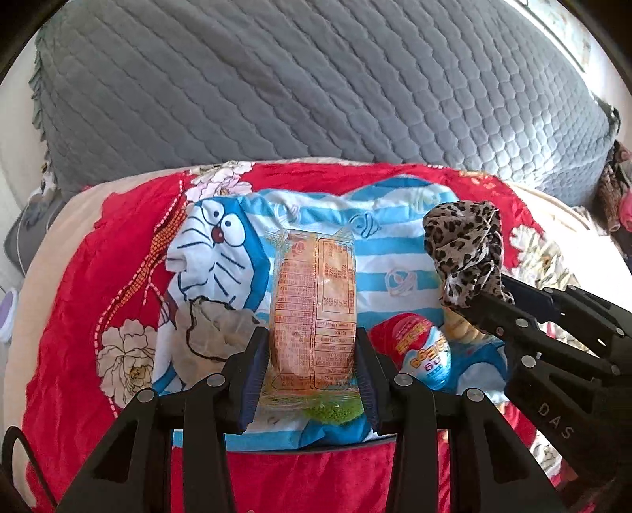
Q: When you look at this picture and think about how far things are from the camera, which would you say is nearer, point 510,268 or point 338,320? Return JSON.
A: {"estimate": "point 338,320"}
Q: Am I right that point 179,233 is closer to the camera than point 164,166, or not? Return JSON.
A: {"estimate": true}
Q: Ranking point 232,261 and point 199,160 by distance from the camera, which comes out farther? Return JSON.
A: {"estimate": "point 199,160"}
Q: Estimate depth: point 321,143. Report lengths in millimetres. Return JSON.
A: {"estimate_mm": 417}
Q: Tell me how far it is between point 232,261 and point 338,320. Report lengths in millimetres. Return JSON.
A: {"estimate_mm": 162}
